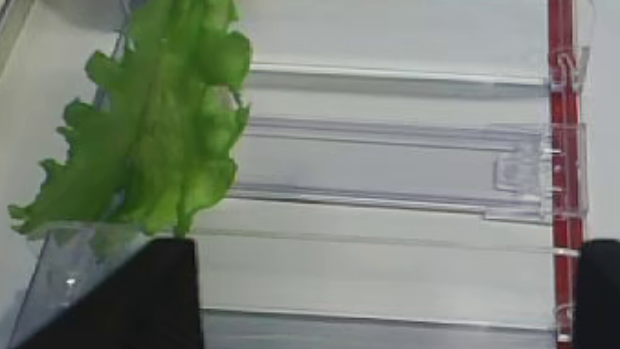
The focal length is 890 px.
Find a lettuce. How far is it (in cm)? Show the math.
Pixel: (151, 118)
Edge pixels: (89, 59), (239, 140)
Size in the image = √((239 - 89)² + (140 - 59)²) = 170 px
Actual size ≈ 5.0 cm
Depth = focal length · actual size / size in the image = 890 · 5.0 / 170 = 26.2 cm
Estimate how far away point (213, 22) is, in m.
0.247
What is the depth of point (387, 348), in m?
0.293
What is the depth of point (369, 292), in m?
0.304
